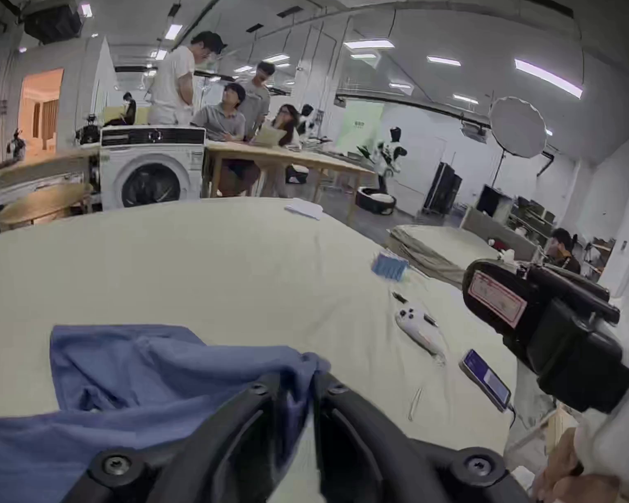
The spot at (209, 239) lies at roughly 0.50 m from the camera.
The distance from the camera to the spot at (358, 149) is 4.65 m.
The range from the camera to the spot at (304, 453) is 0.18 m.
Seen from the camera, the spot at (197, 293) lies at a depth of 0.34 m.
